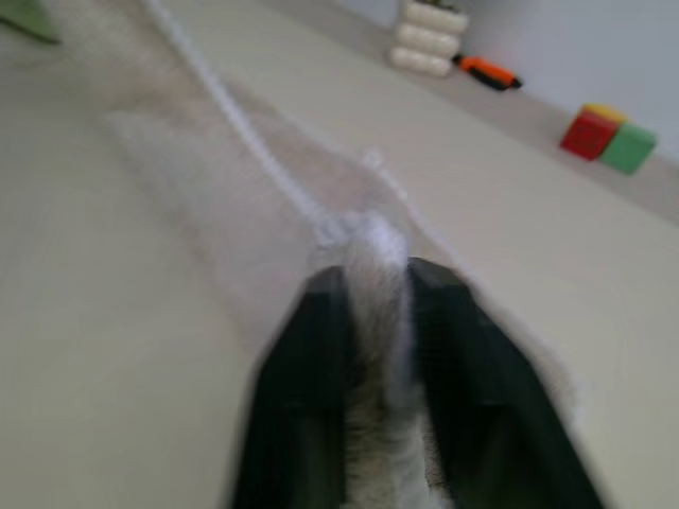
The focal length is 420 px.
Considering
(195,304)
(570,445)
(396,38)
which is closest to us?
(570,445)

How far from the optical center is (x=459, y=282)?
7.6cm

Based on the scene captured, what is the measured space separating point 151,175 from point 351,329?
0.651 feet

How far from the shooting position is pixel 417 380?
0.248ft

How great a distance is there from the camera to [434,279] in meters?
0.076

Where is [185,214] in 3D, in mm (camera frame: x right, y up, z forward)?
(-78, 20, 217)

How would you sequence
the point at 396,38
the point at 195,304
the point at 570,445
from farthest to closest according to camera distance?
the point at 396,38 > the point at 195,304 > the point at 570,445

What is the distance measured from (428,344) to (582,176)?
42.2 centimetres

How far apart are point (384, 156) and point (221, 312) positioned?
211mm

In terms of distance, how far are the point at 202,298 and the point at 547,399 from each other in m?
0.156

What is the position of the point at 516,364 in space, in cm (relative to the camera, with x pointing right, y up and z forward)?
(2.8, -1.7, 6.5)

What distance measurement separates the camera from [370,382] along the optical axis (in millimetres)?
77

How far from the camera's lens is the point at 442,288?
0.073 meters

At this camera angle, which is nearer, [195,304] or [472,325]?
[472,325]

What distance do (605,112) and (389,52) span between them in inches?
10.52

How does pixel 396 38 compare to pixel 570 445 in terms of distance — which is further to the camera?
pixel 396 38

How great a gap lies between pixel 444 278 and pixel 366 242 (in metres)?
0.020

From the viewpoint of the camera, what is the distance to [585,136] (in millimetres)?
451

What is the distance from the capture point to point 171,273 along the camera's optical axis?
196mm

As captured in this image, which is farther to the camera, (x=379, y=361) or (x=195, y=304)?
(x=195, y=304)

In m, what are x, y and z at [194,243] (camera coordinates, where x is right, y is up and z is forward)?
(-0.070, 0.005, 0.210)

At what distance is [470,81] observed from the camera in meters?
0.589

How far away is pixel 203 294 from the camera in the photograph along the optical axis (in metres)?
0.190
